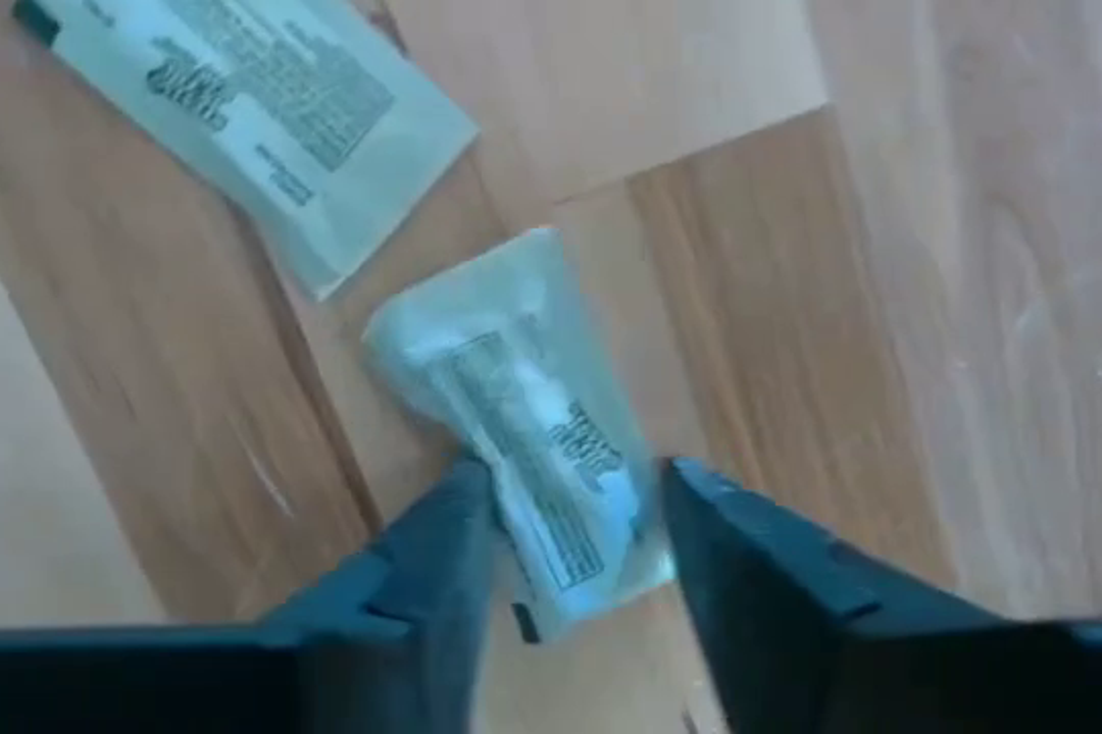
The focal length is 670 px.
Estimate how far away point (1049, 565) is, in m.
0.105
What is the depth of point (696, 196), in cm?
9.5
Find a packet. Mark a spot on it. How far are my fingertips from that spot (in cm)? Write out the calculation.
Where the fingertips would meet: pixel (589, 482), depth ≈ 10.9 cm
Packet: pixel (525, 441), depth ≈ 10.2 cm
Ahead = object depth − fingertip depth = 10.2 − 10.9 = -0.7 cm
Right of the fingertips ≈ -1.1 cm
Down from the fingertips ≈ -0.7 cm
Distance = √(ahead² + right² + down²) = √((-0.7)² + (-1.1)² + (-0.7)²) = 1.5 cm
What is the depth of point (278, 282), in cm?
10.0
